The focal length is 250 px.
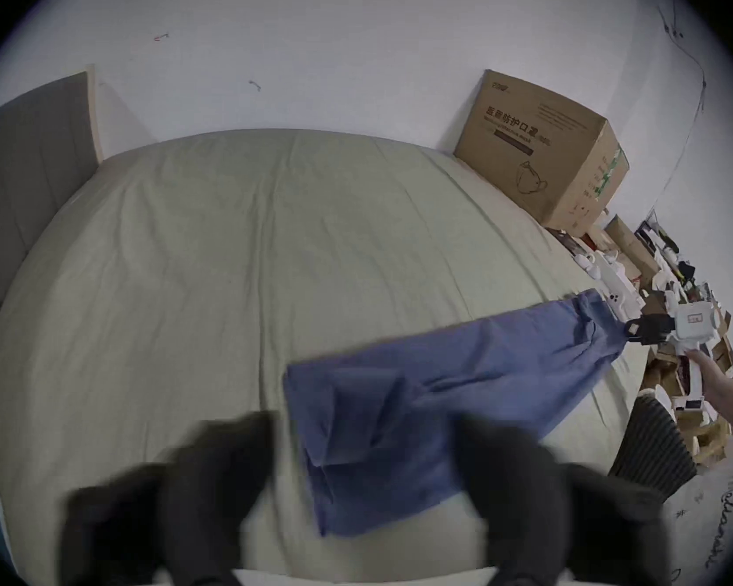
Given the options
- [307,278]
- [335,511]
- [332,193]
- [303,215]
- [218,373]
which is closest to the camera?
[335,511]

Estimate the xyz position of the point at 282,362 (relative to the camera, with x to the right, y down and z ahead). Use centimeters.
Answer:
(-7.5, 6.2, 21.0)

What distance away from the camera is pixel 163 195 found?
1.120 ft

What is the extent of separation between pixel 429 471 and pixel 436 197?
556mm

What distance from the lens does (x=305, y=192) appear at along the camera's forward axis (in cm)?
42.4

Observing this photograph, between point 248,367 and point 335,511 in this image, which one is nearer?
point 335,511

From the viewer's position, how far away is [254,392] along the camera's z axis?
0.185 meters

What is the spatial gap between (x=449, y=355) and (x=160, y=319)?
308 mm

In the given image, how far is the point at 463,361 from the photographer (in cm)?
25.0

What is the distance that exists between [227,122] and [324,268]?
790mm

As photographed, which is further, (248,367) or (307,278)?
(307,278)

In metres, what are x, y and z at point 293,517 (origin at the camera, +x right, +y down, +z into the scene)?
(-0.053, 0.164, 0.127)

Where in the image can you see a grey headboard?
(10, 221)

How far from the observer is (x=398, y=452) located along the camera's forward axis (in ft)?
0.577

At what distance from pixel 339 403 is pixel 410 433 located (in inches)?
2.60

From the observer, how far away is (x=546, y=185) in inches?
27.88

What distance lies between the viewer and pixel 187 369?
17.9 centimetres

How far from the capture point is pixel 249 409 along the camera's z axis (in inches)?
6.86
